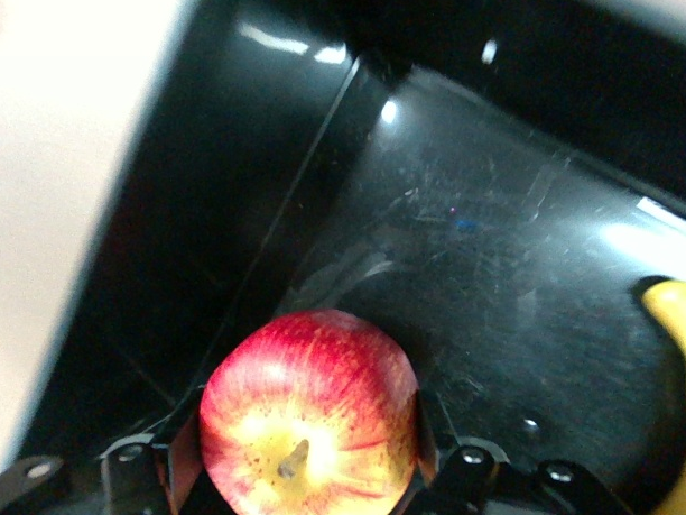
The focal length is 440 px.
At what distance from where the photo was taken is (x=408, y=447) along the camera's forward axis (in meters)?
0.13

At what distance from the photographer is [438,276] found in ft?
0.64

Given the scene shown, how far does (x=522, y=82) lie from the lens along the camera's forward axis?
0.14m

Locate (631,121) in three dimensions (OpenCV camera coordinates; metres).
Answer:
(0.082, -0.038, 0.123)

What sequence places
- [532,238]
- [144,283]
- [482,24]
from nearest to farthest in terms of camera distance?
[482,24] → [144,283] → [532,238]

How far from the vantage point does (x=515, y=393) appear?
0.19m

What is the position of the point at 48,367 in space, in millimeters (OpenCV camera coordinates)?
(-94, 35, 137)

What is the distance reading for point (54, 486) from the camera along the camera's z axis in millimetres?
102

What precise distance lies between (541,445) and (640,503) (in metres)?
0.04

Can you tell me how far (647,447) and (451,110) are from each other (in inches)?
6.33

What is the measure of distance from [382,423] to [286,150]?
0.390 ft

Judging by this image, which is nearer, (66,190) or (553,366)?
(553,366)

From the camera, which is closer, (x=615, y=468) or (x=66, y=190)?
(x=615, y=468)

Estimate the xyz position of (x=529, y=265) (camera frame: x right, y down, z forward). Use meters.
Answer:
(0.078, 0.003, 0.182)

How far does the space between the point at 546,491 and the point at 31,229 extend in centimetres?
30.6

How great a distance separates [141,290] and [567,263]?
16.6 centimetres

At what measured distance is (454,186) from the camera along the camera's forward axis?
188 mm

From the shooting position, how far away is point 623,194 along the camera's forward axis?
0.17m

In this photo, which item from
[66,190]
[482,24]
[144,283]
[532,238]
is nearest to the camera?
[482,24]

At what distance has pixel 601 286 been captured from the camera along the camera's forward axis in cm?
17.5

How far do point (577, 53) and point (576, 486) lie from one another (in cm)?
10.2

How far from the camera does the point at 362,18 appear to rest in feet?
0.53

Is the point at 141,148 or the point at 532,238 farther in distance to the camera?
the point at 532,238
